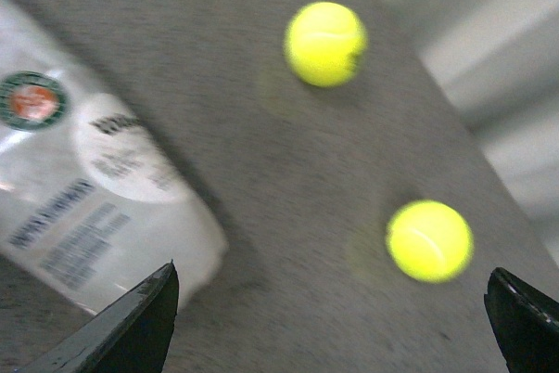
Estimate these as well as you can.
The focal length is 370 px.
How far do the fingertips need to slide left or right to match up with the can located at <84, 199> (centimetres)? left 10.5 centimetres
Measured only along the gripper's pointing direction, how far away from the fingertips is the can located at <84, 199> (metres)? about 0.067 metres
